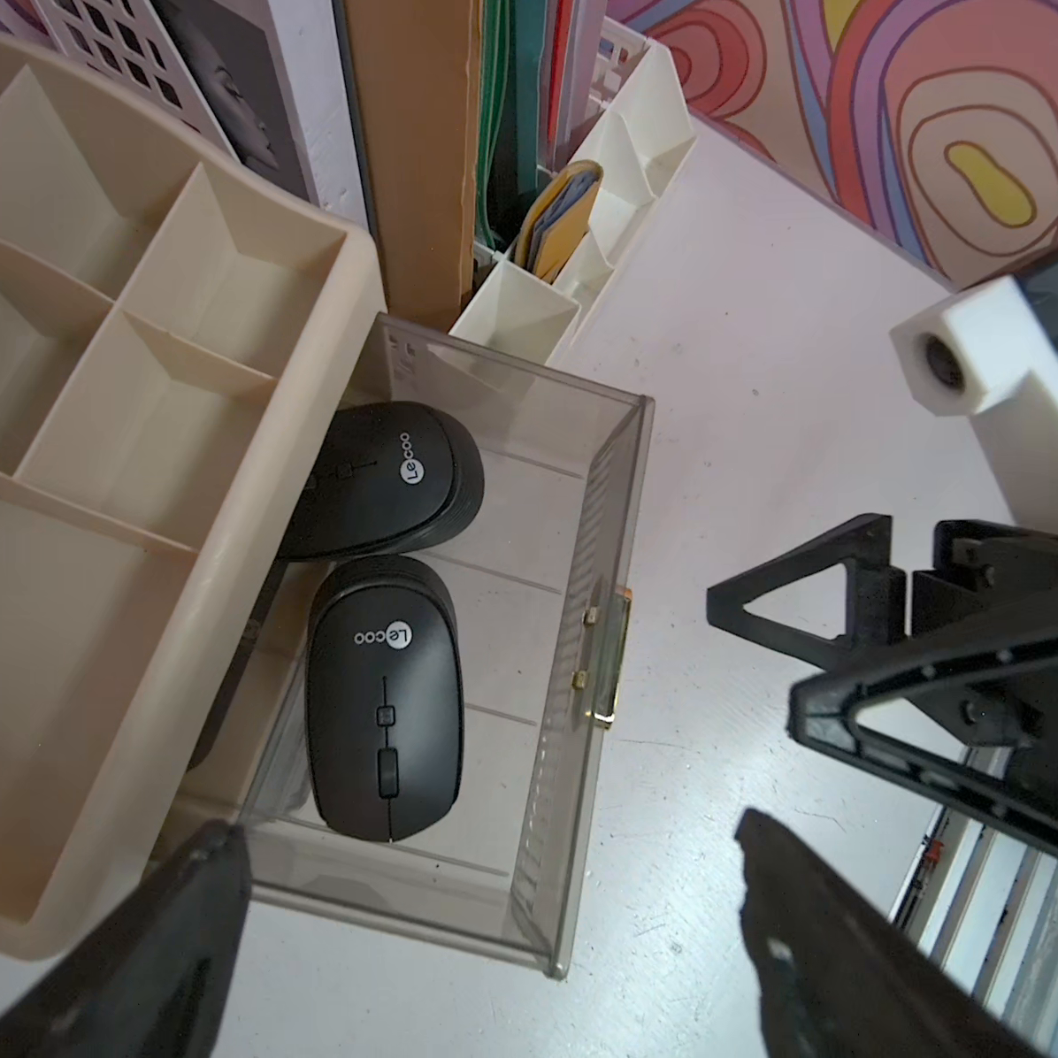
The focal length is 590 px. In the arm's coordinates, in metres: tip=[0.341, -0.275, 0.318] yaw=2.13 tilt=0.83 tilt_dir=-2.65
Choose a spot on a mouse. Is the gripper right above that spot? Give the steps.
Mouse: pixel (386, 691)
Going straight down, the gripper lands at: (462, 797)
Error right in the picture: about -0.028 m
Error up in the picture: about 0.036 m
Picture right, in the arm's axes = (cos(yaw), sin(yaw)) = (cos(2.13), sin(2.13)) = (-0.531, 0.848)
Picture up, in the arm's axes = (-sin(yaw), cos(yaw)) = (-0.848, -0.531)
Move = error right * picture right + error up * picture up = -0.028 * (-0.531, 0.848) + 0.036 * (-0.848, -0.531) = (-0.016, -0.043) m
New position = tip + move = (0.341, -0.275) + (-0.016, -0.043) = (0.325, -0.318) m
Distance to move = sqrt((-0.016)^2 + (-0.043)^2) = 0.046 m
Lined up (within 0.02 m)? 0.046 >= 0.02, so no
